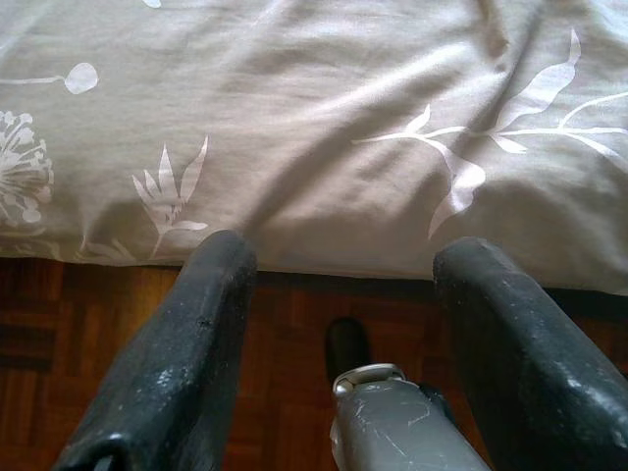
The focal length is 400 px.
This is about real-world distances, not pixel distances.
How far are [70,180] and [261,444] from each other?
601 millimetres

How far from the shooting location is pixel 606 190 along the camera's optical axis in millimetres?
230

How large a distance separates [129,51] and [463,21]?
0.692ft

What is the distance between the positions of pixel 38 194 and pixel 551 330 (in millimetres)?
307

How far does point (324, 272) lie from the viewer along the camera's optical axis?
0.297 meters

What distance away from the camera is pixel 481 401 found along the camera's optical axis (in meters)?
0.077

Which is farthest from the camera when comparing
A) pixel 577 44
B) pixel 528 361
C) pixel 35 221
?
pixel 35 221

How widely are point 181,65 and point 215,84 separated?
2.6cm

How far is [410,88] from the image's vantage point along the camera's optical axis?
23.8 cm

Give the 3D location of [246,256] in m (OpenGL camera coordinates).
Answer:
(-0.016, -0.005, -0.094)

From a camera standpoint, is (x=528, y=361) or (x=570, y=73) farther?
(x=570, y=73)

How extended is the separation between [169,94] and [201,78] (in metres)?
0.023

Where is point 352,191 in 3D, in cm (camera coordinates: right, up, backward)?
(2.3, 2.7, -24.4)

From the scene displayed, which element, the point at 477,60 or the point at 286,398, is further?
the point at 286,398

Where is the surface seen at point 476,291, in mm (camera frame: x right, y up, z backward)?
(32, -11, -79)

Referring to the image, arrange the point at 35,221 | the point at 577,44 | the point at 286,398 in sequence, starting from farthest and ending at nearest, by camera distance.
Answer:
the point at 286,398, the point at 35,221, the point at 577,44

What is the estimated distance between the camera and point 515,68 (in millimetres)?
234

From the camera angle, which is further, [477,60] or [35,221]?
[35,221]

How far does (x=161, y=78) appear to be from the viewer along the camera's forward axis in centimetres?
25.0

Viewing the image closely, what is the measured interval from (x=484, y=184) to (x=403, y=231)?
0.055 meters

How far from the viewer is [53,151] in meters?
0.257

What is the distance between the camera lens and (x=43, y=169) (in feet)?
0.852

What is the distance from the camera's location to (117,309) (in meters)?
0.721
